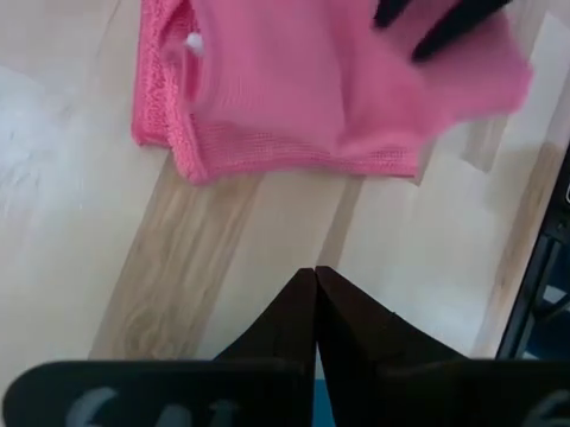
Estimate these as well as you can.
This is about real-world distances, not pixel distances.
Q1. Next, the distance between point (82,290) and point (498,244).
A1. roughly 9.3 inches

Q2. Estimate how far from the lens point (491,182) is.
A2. roughly 9.3 inches

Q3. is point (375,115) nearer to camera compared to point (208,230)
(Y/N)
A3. Y

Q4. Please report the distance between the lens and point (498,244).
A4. roughly 9.5 inches

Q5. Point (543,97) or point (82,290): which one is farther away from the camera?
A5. point (543,97)

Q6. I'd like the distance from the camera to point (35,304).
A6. roughly 6.4 inches

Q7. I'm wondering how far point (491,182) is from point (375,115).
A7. roughly 5.0 inches

